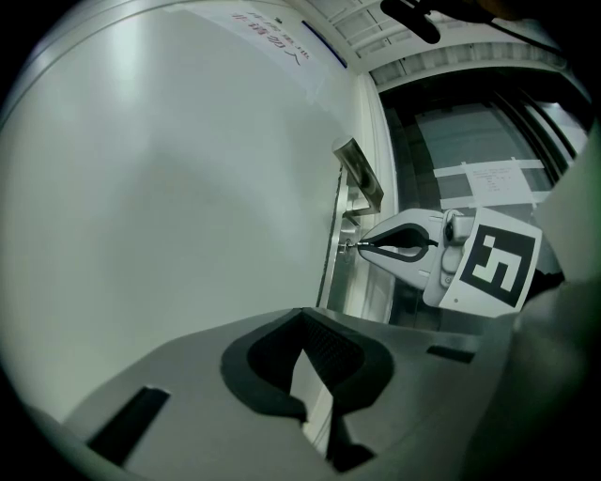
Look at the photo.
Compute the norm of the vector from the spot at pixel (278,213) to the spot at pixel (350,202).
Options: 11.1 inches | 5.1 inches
5.1 inches

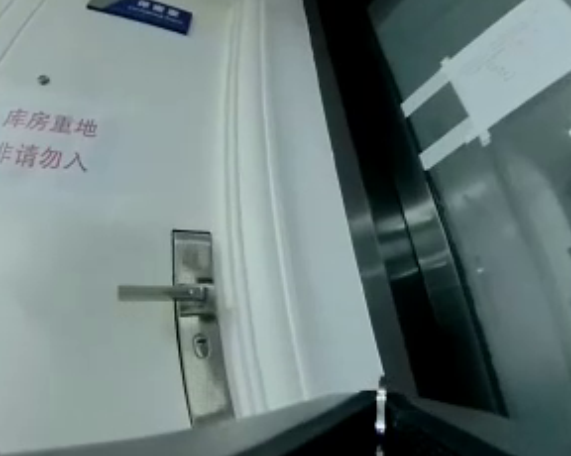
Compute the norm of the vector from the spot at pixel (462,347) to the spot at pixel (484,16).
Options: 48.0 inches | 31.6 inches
31.6 inches

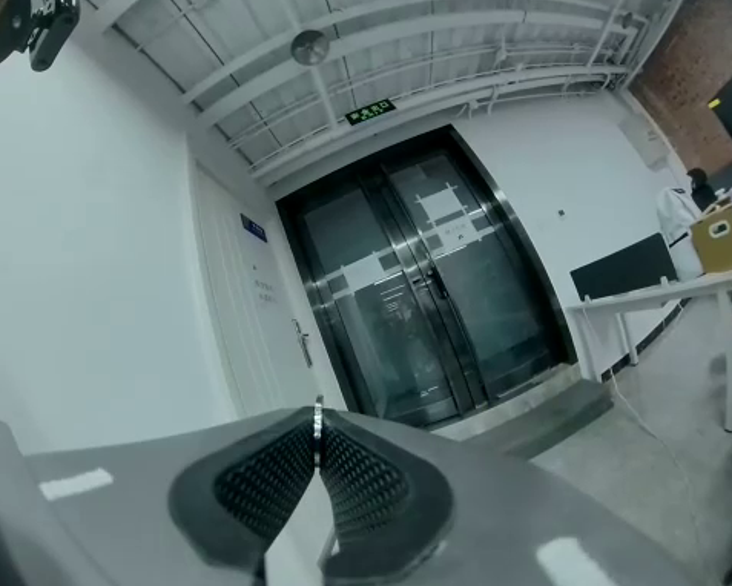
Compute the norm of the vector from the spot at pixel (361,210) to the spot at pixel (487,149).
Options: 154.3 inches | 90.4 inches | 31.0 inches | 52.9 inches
52.9 inches

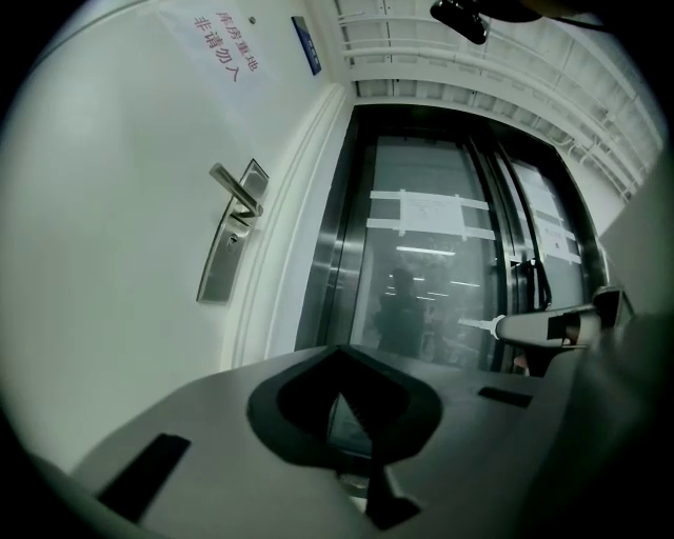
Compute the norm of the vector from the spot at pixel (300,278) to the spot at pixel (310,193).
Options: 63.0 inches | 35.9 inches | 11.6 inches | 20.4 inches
11.6 inches

